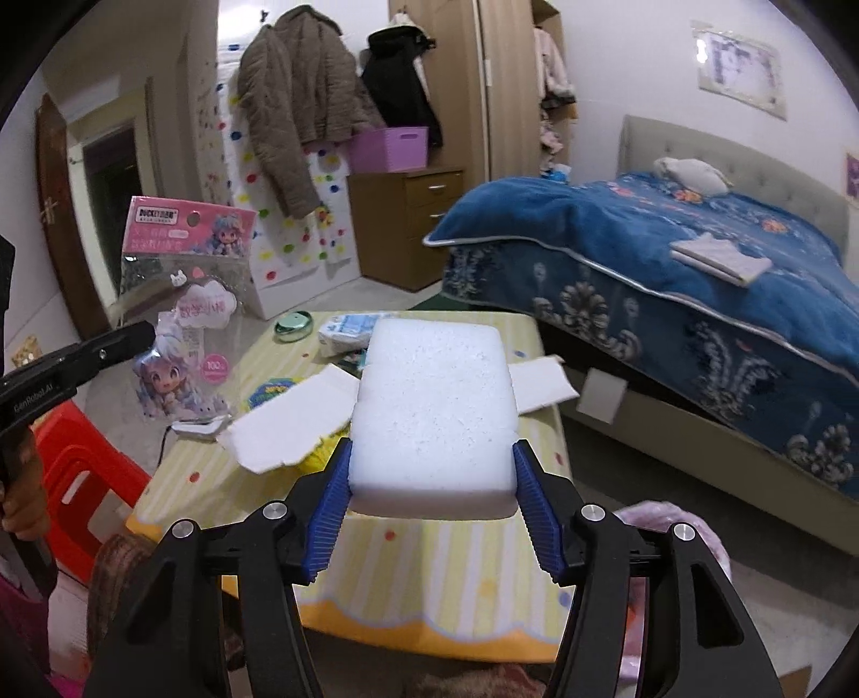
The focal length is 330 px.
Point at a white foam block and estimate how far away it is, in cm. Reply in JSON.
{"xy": [434, 417], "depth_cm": 12.5}
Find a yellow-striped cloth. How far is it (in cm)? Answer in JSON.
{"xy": [463, 590], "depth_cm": 20.8}
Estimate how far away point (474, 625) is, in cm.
18.3
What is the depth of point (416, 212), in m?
1.40
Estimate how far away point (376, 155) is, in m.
1.32
